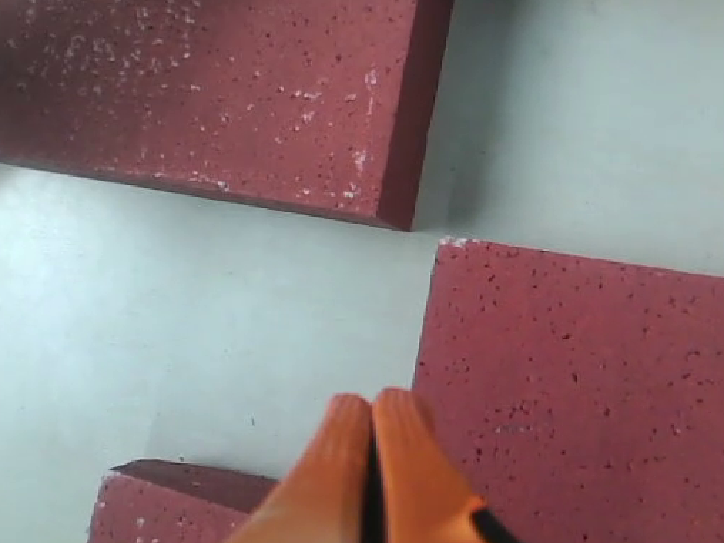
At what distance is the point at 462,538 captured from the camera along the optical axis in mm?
76

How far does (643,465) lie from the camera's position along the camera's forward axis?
23.1cm

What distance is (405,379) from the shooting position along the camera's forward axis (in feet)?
1.015

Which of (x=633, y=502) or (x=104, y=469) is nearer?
(x=633, y=502)

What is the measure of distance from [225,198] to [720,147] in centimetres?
20.9

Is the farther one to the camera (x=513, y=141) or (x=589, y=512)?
(x=513, y=141)

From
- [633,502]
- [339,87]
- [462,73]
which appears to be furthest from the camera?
[462,73]

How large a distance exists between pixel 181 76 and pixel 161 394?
0.502 ft

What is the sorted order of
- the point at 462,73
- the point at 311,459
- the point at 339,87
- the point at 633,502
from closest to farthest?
1. the point at 311,459
2. the point at 633,502
3. the point at 339,87
4. the point at 462,73

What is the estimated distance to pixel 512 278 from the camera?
24.9 cm

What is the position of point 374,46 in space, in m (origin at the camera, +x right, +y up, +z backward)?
(0.005, 0.088, -0.274)

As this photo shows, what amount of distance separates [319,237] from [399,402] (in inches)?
8.68

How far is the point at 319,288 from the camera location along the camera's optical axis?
0.326 m

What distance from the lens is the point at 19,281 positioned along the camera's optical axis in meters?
0.385

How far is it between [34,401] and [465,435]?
0.793 ft

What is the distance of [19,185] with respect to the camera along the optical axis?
0.390 m

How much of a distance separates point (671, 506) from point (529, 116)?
0.162 metres

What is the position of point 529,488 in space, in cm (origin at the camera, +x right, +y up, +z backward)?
(5.8, -7.4, -24.3)

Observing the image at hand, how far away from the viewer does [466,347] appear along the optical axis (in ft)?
0.830

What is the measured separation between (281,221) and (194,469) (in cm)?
12.0

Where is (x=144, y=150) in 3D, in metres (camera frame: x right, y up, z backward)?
(-0.094, 0.052, -0.306)

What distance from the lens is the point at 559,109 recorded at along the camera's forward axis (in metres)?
0.295
